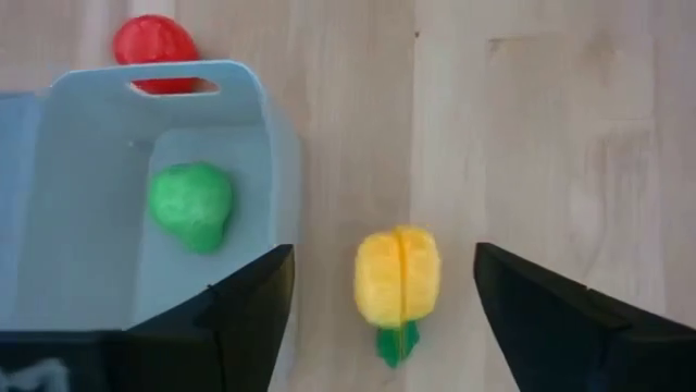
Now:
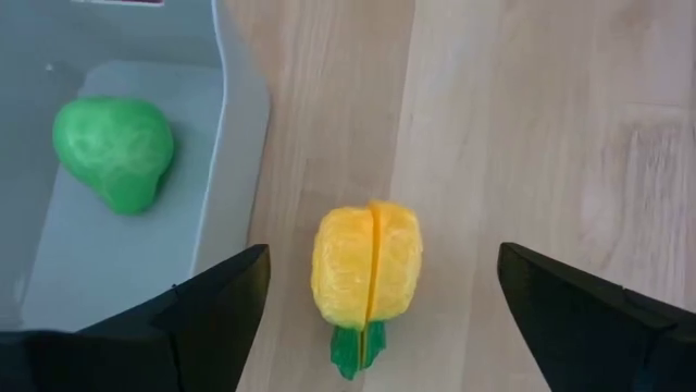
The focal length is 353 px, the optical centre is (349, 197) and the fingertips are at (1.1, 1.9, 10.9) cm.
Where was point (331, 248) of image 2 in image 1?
[368, 268]
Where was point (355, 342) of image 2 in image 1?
[394, 339]
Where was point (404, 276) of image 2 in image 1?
[427, 285]
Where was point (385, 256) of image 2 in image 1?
[411, 271]
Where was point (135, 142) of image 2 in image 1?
[208, 199]
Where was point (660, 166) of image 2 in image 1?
[634, 170]
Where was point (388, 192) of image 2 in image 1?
[409, 215]
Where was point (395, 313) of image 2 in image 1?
[423, 314]
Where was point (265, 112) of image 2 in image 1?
[301, 158]
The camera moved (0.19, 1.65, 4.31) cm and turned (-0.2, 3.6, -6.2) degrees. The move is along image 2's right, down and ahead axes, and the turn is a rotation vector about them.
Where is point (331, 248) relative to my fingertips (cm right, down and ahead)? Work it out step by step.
In image 1: (368, 268)
Lens distortion: small
With the camera's turn undone = (368, 268) rotated by (0.2, -3.6, 6.2) degrees = (338, 267)
Disparity in y = 267 − 248 = 19 px
Pixels from centre = 267 − 197 = 70 px
Depth = (focal length × move down − pixels from centre × move ahead) / disparity = (353 × 1.65 − 70 × 4.31) / 19 = (582.45 − 301.7) / 19 = 280.75 / 19 = 14.8 cm
Right of the camera = (x − centre x) × depth / focal length = (331 − 349) × 14.8 / 353 = -0.8 cm
Down from the camera = (y − centre y) × depth / focal length = (248 − 197) × 14.8 / 353 = 2.1 cm
From the fingertips = (right, down, depth) − fingertips = (-0.8, 2.1, 14.8) − (1.1, 1.9, 10.9) = (-1.9, 0.2, 3.9) cm
Between the fingers? no
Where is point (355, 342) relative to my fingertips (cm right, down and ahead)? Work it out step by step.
In image 1: (394, 339)
Lens distortion: small
With the camera's turn undone = (394, 339) rotated by (0.2, -3.6, 6.2) degrees = (356, 340)
Disparity in y = 340 − 342 = -2 px, too small to triangulate
Estimated depth ≈ 14.8 cm
Right of the camera = (x − centre x) × depth / focal length = (355 − 349) × 14.8 / 353 = 0.3 cm
Down from the camera = (y − centre y) × depth / focal length = (342 − 197) × 14.8 / 353 = 6.1 cm
From the fingertips = (right, down, depth) − fingertips = (0.3, 6.1, 14.8) − (1.1, 1.9, 10.9) = (-0.8, 4.2, 3.9) cm
Between the fingers? no
